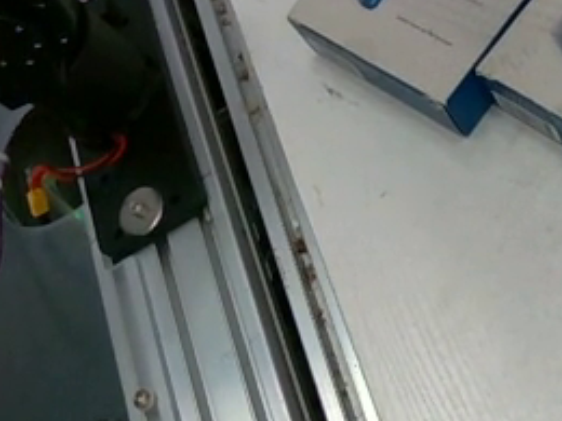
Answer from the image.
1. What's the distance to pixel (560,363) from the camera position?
13.6 inches
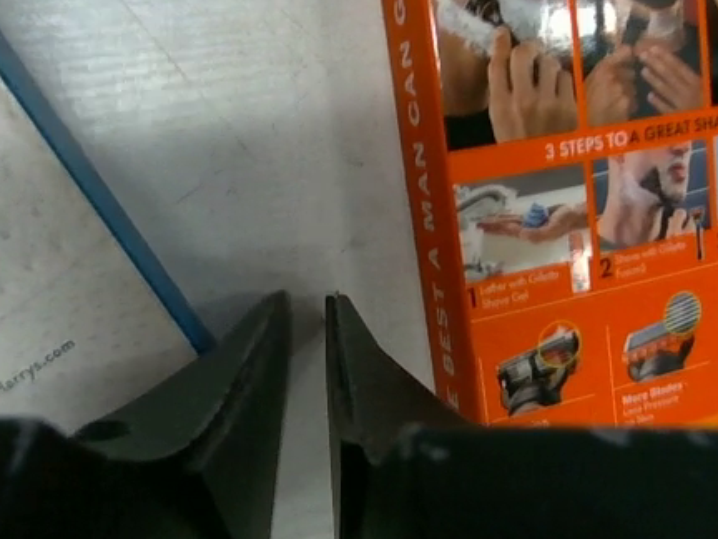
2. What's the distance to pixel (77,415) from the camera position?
4.3 inches
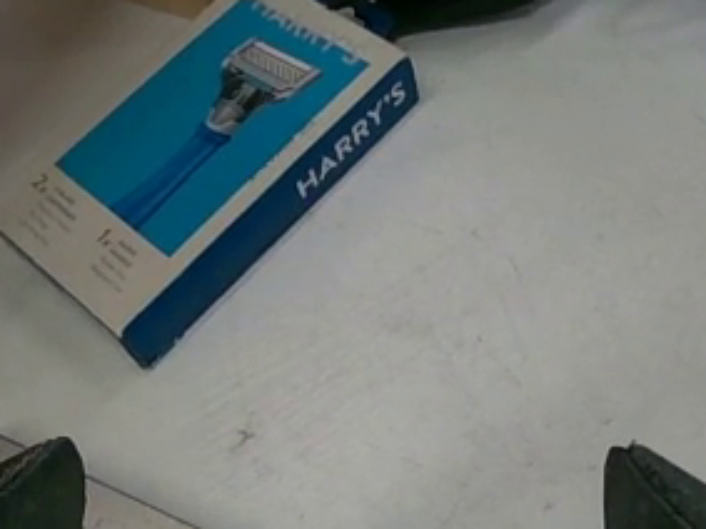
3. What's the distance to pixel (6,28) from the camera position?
23.1 inches
